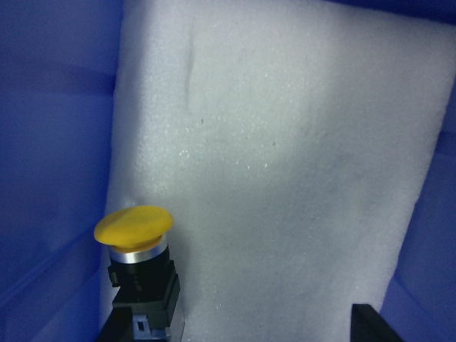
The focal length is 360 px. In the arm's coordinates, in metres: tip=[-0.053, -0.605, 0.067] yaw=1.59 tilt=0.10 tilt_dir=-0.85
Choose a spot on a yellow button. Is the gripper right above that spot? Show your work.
Yellow button: at (134, 229)
Where the gripper would land: (239, 271)
Error right in the image ≈ -0.050 m
Error up in the image ≈ 0.035 m
Image right, in the arm's axes = (cos(yaw), sin(yaw)) = (cos(1.59), sin(1.59)) = (-0.019, 1.000)
Image up, in the arm's axes = (-sin(yaw), cos(yaw)) = (-1.000, -0.019)
Move = error right * image right + error up * image up = -0.050 * (-0.019, 1.000) + 0.035 * (-1.000, -0.019) = (-0.034, -0.051) m
Target = tip + move = (-0.053, -0.605) + (-0.034, -0.051) = (-0.087, -0.656) m
Length of the move = sqrt((-0.034)^2 + (-0.051)^2) = 0.061 m
Lined up (within 0.02 m)? 0.061 >= 0.02, so no
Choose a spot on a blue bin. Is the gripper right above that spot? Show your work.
Blue bin: at (40, 62)
Where the gripper would land: (239, 271)
Error right in the image ≈ -0.071 m
Error up in the image ≈ 0.108 m
Image right, in the arm's axes = (cos(yaw), sin(yaw)) = (cos(1.59), sin(1.59)) = (-0.019, 1.000)
Image up, in the arm's axes = (-sin(yaw), cos(yaw)) = (-1.000, -0.019)
Move = error right * image right + error up * image up = -0.071 * (-0.019, 1.000) + 0.108 * (-1.000, -0.019) = (-0.107, -0.073) m
Target = tip + move = (-0.053, -0.605) + (-0.107, -0.073) = (-0.160, -0.678) m
Length of the move = sqrt((-0.107)^2 + (-0.073)^2) = 0.130 m
Lined up (within 0.02 m)? 0.130 >= 0.02, so no
